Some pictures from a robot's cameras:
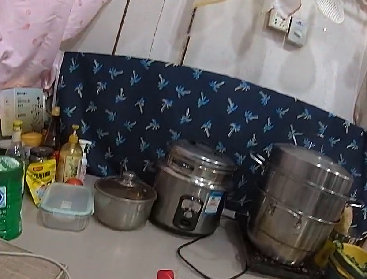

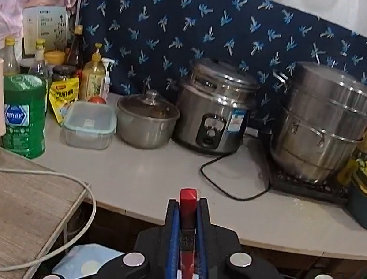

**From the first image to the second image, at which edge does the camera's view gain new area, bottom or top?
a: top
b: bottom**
b

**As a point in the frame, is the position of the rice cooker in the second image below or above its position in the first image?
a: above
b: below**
a

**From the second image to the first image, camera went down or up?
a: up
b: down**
a

